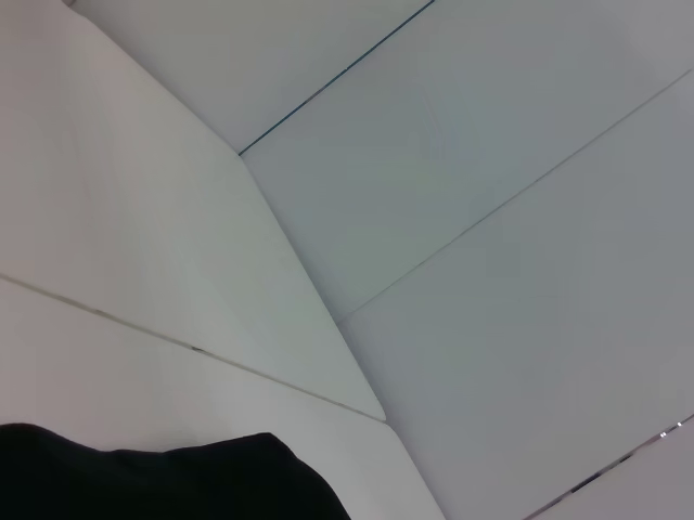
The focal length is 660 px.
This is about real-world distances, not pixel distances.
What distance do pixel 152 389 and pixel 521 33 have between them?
0.81 metres

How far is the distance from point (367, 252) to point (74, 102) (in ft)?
1.62

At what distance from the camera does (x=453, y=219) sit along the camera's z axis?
0.97m

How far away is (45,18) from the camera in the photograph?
28.37 inches

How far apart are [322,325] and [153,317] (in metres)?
0.44

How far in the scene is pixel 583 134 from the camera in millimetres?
926

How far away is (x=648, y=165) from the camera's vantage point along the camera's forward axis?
0.88 meters

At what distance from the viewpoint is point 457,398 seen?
90.1 centimetres

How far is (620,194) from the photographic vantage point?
2.911ft

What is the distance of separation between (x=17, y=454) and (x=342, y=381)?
1.879ft

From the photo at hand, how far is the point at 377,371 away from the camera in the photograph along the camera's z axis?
37.63 inches

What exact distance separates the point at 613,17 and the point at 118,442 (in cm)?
89.2

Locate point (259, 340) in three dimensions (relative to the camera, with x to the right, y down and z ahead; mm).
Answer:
(-82, 79, 675)

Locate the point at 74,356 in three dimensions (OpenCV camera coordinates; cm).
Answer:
(-15.5, 5.5, 38.9)

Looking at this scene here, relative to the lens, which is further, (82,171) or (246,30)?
(246,30)

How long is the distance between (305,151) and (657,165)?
52.8 centimetres

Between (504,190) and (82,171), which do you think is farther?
(504,190)

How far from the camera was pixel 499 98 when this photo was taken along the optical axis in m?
0.99

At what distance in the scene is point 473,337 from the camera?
914 mm

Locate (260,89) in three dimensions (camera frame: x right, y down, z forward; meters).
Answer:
(-0.126, -0.281, 1.064)
